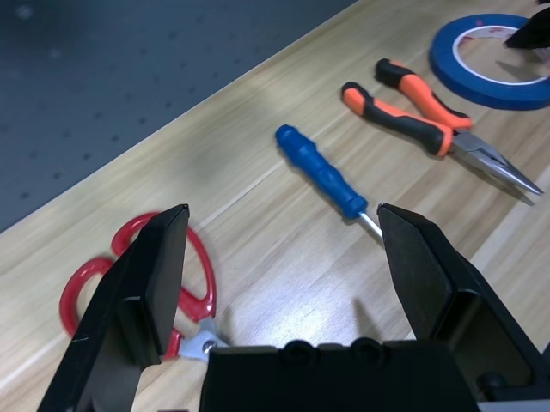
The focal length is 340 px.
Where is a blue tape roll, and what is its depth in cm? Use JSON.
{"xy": [497, 94], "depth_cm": 28.0}
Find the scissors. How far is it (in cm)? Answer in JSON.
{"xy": [195, 347], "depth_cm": 19.1}
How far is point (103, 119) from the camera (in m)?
0.241
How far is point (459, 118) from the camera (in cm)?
26.1
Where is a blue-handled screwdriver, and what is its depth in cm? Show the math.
Pixel: (301, 150)
Opposite edges: (322, 190), (340, 173)
Size in the image = √((340 - 322)² + (190 - 173)²) = 25 px
Actual size ≈ 1.8 cm
Distance from the camera = focal length × actual size / size in the image = 340 × 1.8 / 25 = 24.5 cm
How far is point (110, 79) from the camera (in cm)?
22.8
